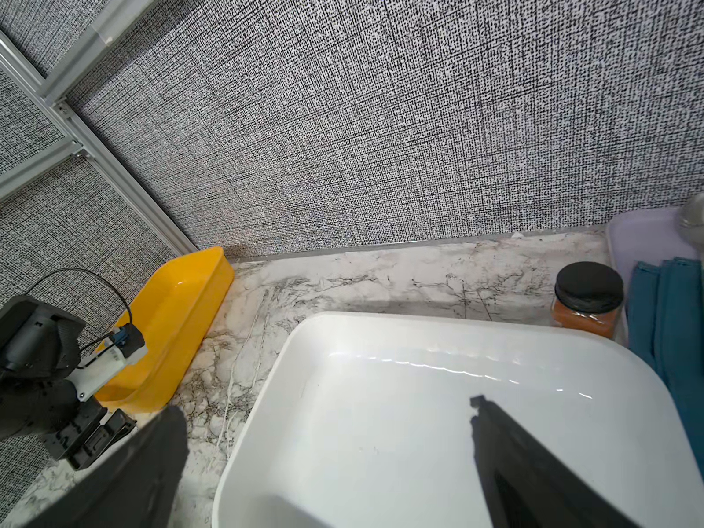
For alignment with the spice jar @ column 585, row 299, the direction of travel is right.
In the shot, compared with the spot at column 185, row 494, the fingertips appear higher.
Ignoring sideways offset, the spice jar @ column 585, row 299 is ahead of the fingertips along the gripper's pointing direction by 0.14 meters.
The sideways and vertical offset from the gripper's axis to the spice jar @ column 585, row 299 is 0.21 meters to the right and 0.05 meters down.
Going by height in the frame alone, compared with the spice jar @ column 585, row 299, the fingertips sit lower.
